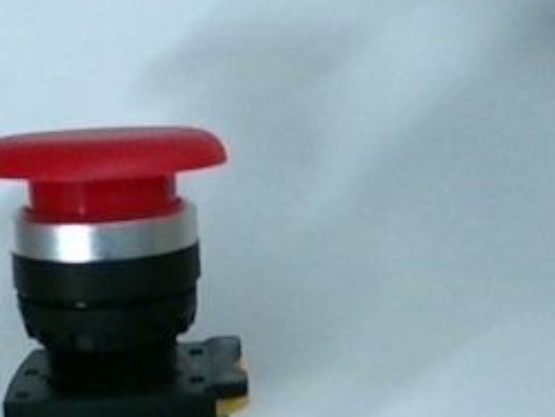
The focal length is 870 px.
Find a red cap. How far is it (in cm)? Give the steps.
Location: (92, 175)
Opposite edges: (98, 131), (103, 222)
Apparent span = sqrt((103 - 98)**2 + (222 - 131)**2) = 91 px
Actual span ~ 1.3 cm
Depth = focal length * actual span / apparent span = 870 * 1.3 / 91 = 12.4 cm
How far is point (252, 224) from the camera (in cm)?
19.3
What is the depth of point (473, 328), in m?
0.199
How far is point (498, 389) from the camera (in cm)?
20.2
